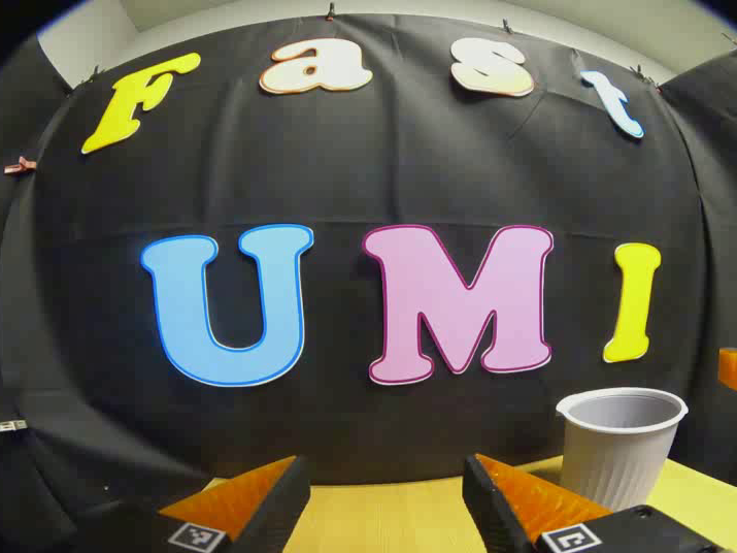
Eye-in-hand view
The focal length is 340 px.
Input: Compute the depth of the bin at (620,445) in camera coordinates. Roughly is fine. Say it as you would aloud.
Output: Two hundred seventy-five millimetres
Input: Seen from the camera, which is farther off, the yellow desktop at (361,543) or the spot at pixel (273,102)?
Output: The spot at pixel (273,102)
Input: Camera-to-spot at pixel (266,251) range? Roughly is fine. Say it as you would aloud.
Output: Four hundred seventy millimetres
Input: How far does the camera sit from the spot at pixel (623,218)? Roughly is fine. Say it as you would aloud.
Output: Four hundred seventy-six millimetres
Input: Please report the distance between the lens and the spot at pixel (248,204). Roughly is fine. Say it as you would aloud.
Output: Four hundred eighty-three millimetres
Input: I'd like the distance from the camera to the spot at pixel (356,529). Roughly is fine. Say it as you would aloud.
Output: Four hundred sixteen millimetres
